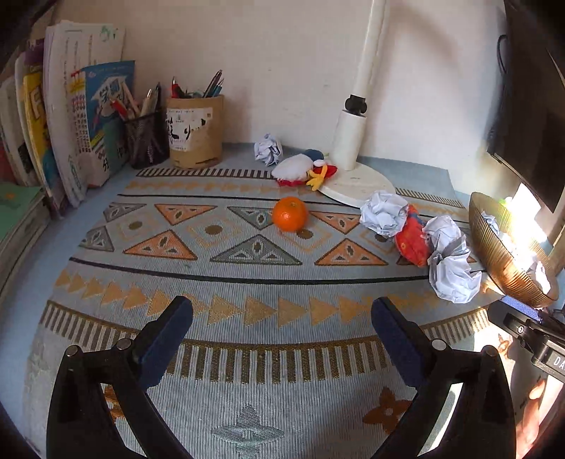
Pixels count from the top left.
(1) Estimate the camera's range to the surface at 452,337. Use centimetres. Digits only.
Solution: 14.9
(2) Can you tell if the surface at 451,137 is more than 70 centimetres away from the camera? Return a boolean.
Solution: false
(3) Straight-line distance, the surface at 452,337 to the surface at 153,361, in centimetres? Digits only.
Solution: 24.7
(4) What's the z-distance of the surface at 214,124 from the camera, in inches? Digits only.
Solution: 11.6
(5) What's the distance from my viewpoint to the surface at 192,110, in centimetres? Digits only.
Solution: 26.0
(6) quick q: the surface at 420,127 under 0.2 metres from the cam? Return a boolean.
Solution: false
